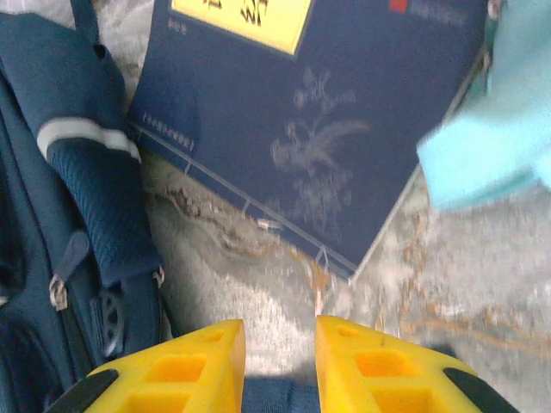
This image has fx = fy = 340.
Q: Under 7 centimetres from the camera, the book at [318, 111]?
A: no
Q: Please report the distance between the lens and the surface at [528, 58]. (in centimeters) Just the number.
A: 8.6
Q: Verify: the surface at [147, 125] has smaller depth from the camera than the surface at [499, 167].
A: no
Q: How far away from the viewer does the surface at [100, 165] sit in centimeters? Just the number.
A: 17.5
